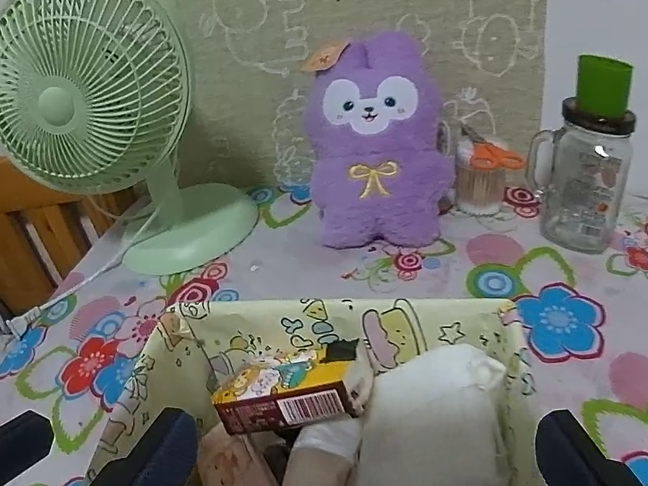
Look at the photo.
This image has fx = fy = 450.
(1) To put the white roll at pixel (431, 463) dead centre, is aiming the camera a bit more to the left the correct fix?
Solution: no
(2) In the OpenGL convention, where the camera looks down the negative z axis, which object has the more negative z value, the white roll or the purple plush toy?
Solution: the purple plush toy
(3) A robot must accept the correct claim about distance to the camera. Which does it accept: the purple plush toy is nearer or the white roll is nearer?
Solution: the white roll is nearer
